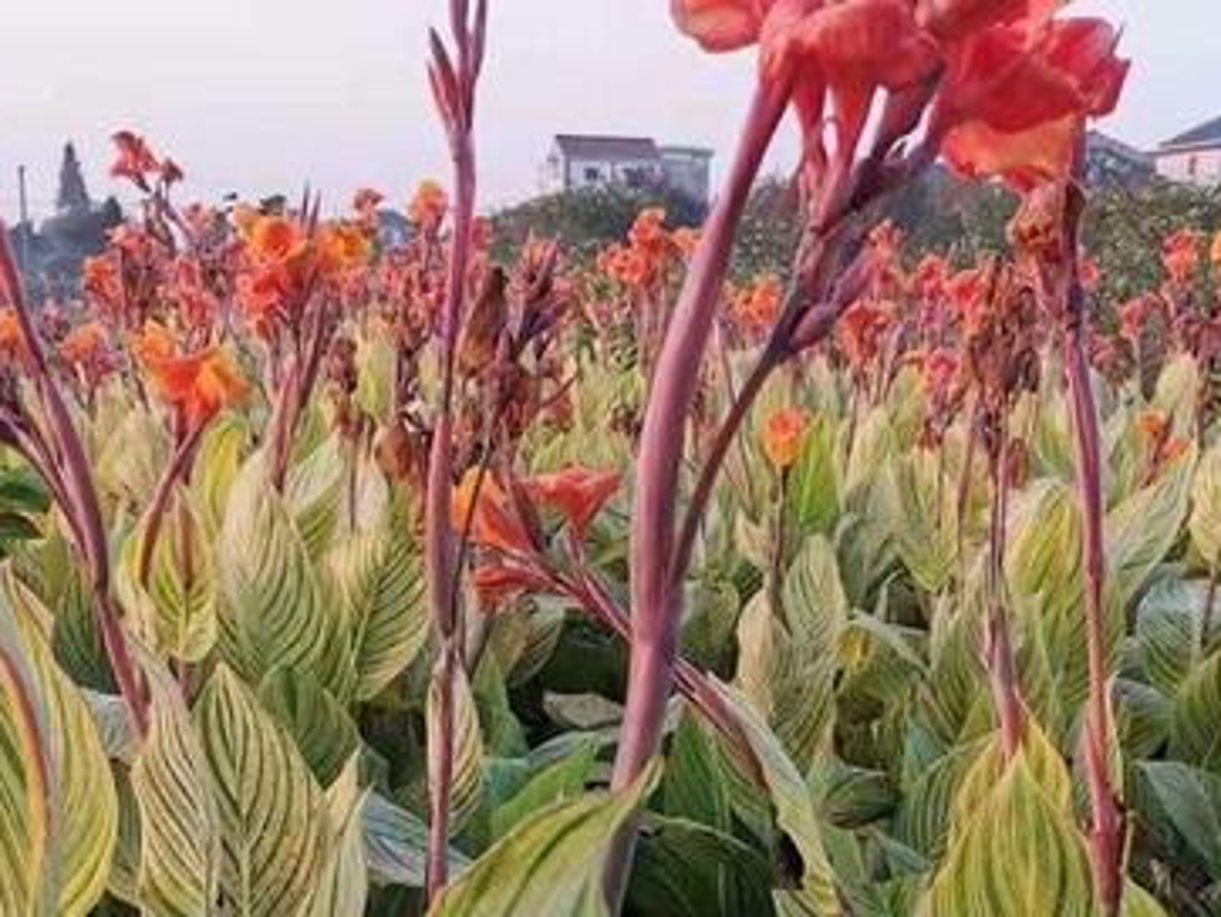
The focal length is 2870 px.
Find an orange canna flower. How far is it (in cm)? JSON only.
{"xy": [190, 379], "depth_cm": 289.6}
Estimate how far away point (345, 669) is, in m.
2.98
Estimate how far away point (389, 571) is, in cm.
299.2
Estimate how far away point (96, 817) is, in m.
2.77
